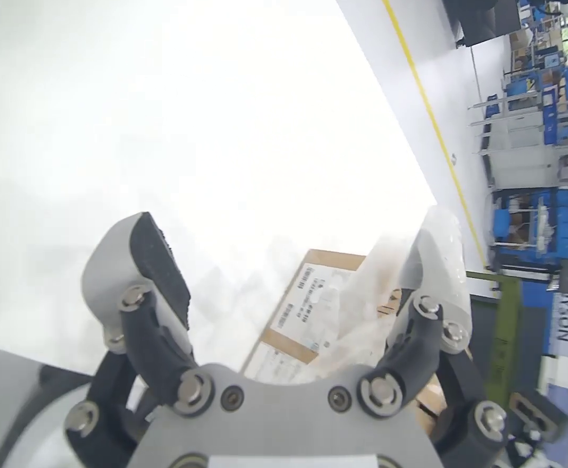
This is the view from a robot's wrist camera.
What's the depth to the barcode label at (304, 303)?
a. 21.6 in b. 12.8 in c. 36.4 in

b. 12.8 in

Along the viewing direction, how far away is the box at (325, 261)?
a. 13.7 in b. 4.4 in c. 9.4 in d. 6.4 in

a. 13.7 in

Which of the point at (415, 181) and the point at (530, 157) is the camera farther from?
a. the point at (415, 181) b. the point at (530, 157)

b. the point at (530, 157)

Pick the nearer of the point at (50, 314) and the point at (496, 55).
a. the point at (496, 55) b. the point at (50, 314)

b. the point at (50, 314)

Let me check the distance from the box at (325, 261) to the barcode label at (304, 303).
a. 5.4 in b. 11.6 in c. 2.5 in

c. 2.5 in

Depth estimate for the point at (230, 14), please.
a. 10.6 in b. 16.8 in

a. 10.6 in

